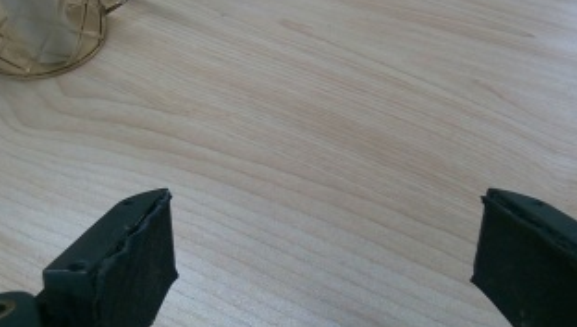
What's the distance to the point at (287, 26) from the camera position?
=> 24.4 centimeters
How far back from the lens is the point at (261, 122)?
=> 19.8 centimeters
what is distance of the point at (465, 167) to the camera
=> 18.4 centimeters
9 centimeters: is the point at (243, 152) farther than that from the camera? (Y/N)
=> Y
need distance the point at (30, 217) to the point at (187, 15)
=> 14.7 centimeters
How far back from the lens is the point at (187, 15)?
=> 24.9 centimeters
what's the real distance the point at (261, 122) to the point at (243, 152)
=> 2.0 centimeters
